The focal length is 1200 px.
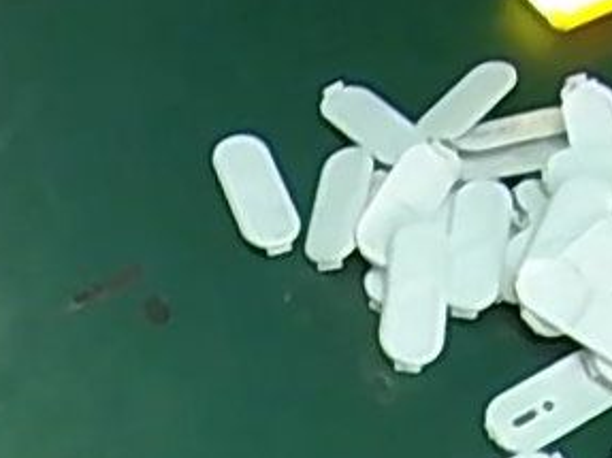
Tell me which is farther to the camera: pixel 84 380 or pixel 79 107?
pixel 79 107

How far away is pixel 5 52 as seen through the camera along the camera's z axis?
45.1 centimetres

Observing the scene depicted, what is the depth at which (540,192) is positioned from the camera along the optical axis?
0.403 m

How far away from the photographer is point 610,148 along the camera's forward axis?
403 millimetres

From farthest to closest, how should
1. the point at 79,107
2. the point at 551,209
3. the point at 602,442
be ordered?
1. the point at 79,107
2. the point at 551,209
3. the point at 602,442

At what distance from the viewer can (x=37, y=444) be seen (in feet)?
1.141

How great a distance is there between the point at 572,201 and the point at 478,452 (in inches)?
3.55

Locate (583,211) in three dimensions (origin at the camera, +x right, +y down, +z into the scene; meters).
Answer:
(0.089, -0.005, 0.384)

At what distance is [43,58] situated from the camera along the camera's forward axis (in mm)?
449

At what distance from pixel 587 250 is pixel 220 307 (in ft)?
0.385

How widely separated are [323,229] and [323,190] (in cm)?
1.8

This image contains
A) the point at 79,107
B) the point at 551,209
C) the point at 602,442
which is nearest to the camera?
the point at 602,442

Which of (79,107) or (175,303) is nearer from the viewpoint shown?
(175,303)

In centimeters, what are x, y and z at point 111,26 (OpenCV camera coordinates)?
(-7.5, -7.8, 46.3)

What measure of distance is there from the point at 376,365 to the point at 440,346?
2.1 centimetres

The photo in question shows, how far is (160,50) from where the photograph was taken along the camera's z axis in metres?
0.453

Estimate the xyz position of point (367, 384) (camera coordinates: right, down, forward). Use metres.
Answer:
(0.019, 0.047, 0.363)

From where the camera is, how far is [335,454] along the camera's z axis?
349mm

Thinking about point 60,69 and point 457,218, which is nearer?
point 457,218

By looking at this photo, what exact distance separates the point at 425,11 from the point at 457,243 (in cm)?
23.6

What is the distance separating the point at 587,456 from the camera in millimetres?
349

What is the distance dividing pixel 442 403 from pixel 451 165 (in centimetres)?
8.8

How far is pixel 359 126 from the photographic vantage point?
0.425 meters
